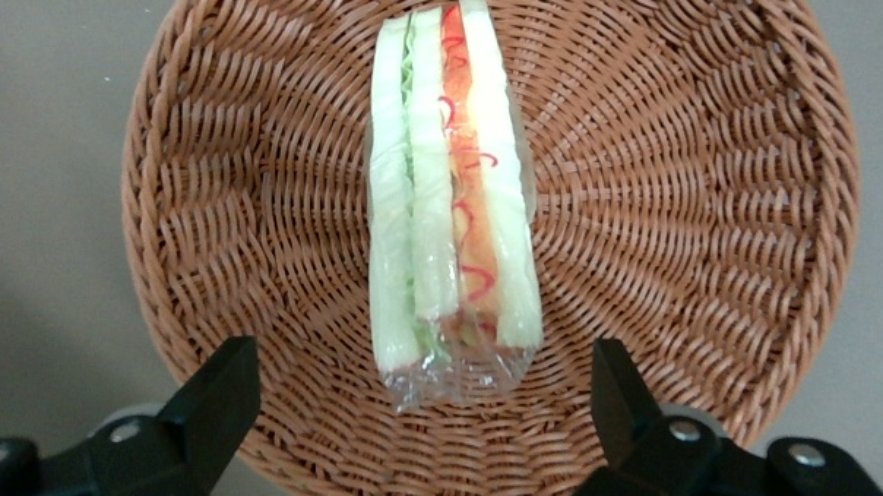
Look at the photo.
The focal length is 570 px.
- If we cropped this photo down to only its right half, would the part of the basket @ column 687, row 129 still be in it?
- Yes
- Where should a robot be, left or right of the basket @ column 687, row 129, to pull it away from the side edge of the picture it's nearest?
- Left
